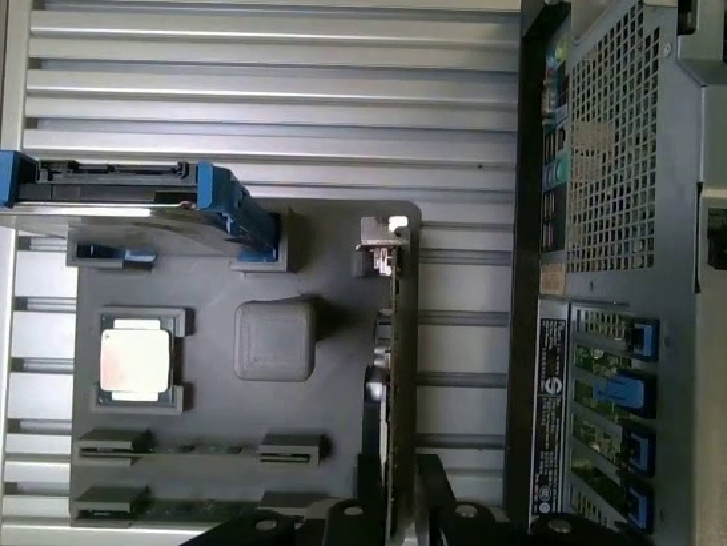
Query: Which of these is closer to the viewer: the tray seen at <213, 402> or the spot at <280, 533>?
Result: the spot at <280, 533>
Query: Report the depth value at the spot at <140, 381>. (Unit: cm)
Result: 31 centimetres
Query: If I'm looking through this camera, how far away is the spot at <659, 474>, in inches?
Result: 7 inches
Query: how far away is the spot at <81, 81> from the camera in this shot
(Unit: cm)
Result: 34 centimetres
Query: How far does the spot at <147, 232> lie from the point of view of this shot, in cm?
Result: 23 centimetres
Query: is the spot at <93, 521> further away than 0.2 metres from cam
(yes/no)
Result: yes
